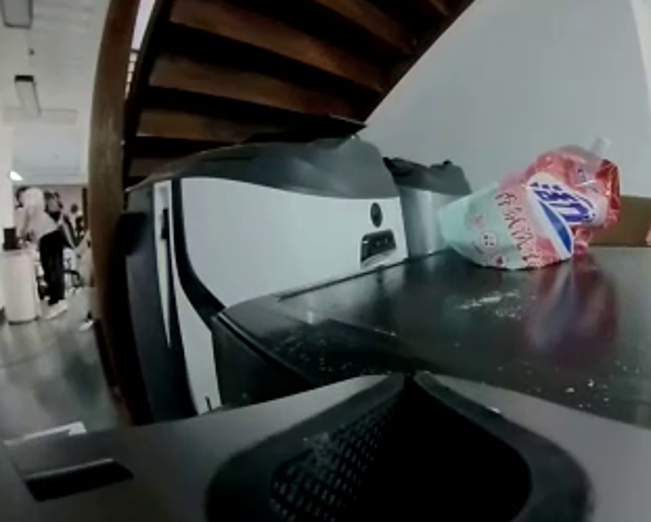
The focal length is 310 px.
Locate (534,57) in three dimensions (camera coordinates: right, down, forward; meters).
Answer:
(1.003, -1.010, 1.137)

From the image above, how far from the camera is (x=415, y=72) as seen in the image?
5.305 feet

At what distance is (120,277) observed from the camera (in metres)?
0.930

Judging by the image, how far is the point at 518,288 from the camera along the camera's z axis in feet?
0.921

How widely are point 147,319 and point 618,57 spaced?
2077 millimetres

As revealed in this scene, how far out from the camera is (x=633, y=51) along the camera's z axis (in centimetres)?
80.5

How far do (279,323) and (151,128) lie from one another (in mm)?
1614

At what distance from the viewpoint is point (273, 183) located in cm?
53.6

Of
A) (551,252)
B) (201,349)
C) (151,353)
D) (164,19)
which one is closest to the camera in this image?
(551,252)

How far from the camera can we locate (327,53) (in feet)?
4.724

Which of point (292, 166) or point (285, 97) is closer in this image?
point (292, 166)

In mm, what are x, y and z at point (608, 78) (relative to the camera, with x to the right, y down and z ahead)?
(1279, -832, 929)

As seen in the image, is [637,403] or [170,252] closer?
[637,403]

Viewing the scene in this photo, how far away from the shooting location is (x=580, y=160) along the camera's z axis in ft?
1.090

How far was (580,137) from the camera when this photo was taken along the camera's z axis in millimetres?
1097

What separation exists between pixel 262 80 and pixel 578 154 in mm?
1569

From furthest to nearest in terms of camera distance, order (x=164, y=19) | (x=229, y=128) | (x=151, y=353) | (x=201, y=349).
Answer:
(x=229, y=128) → (x=164, y=19) → (x=151, y=353) → (x=201, y=349)

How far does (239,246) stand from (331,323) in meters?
0.373

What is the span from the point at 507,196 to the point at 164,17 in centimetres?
132.7

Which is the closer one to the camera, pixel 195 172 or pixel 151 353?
pixel 195 172

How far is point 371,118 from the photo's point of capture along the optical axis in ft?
6.271

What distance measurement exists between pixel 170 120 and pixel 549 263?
173.5cm

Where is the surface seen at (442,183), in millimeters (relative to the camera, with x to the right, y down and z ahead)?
(462, -307, 1176)
